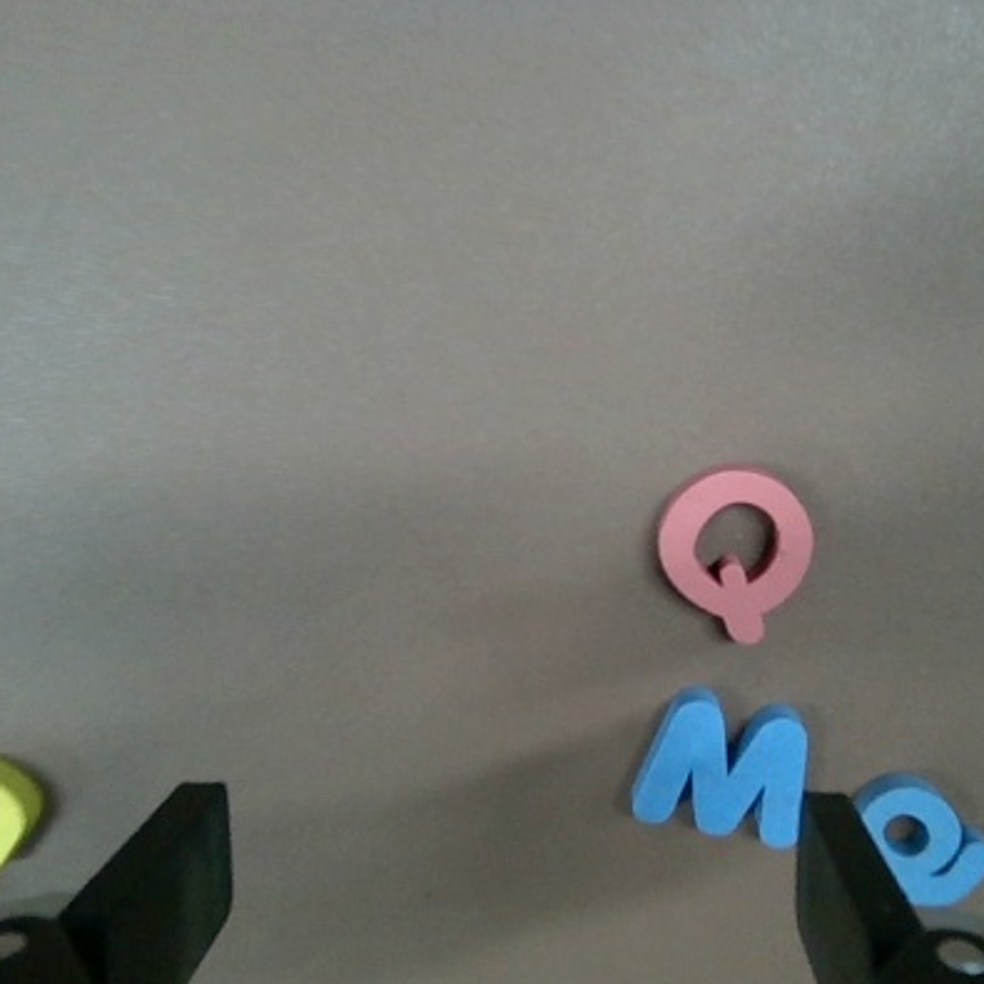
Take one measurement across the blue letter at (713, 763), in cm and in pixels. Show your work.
Real span ≈ 3.5 cm
Opposite edges: (650, 751), (802, 780)
Span in pixels = sqrt((802 - 650)^2 + (780 - 751)^2) = 155 px
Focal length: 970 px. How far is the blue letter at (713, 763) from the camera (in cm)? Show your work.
Depth = focal length * real span / span in pixels = 970 * 3.5 / 155 = 21.9 cm
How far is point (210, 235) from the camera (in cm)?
20.2
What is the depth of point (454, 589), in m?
0.22
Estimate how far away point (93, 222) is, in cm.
20.2
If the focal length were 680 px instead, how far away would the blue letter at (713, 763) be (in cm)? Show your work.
Depth = focal length * real span / span in pixels = 680 * 3.5 / 155 = 15.4 cm
